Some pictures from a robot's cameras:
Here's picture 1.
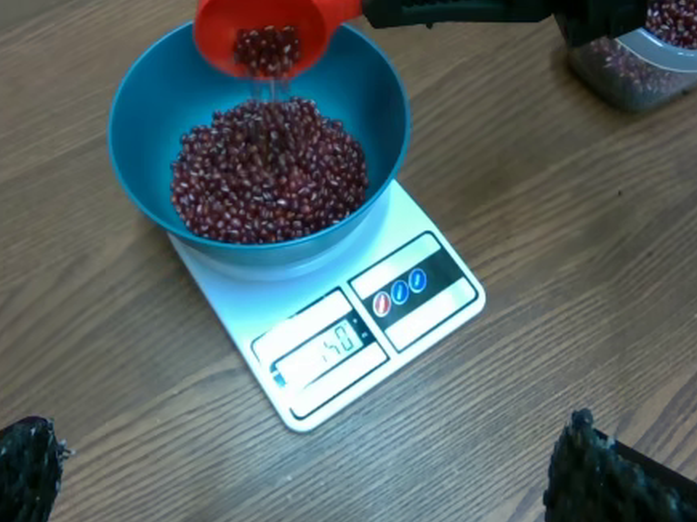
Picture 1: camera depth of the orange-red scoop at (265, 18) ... 242 mm
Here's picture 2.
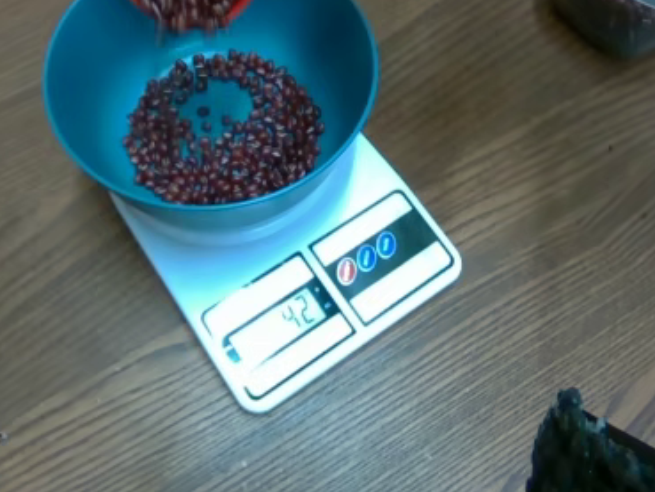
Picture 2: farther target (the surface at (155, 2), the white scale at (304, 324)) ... The white scale at (304, 324)
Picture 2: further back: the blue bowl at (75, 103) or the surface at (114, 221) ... The surface at (114, 221)
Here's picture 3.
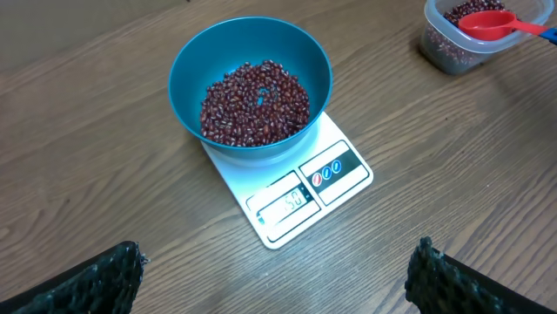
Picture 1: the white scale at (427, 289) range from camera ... 340 mm
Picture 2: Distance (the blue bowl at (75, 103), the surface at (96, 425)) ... 175 mm
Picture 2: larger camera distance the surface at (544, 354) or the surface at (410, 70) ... The surface at (410, 70)
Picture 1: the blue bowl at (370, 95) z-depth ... 331 mm
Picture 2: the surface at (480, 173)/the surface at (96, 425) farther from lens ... The surface at (480, 173)
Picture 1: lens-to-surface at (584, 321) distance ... 357 mm
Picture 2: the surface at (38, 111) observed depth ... 383 mm
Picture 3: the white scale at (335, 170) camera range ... 336 mm
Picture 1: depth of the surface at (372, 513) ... 300 mm
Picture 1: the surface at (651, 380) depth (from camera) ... 342 mm
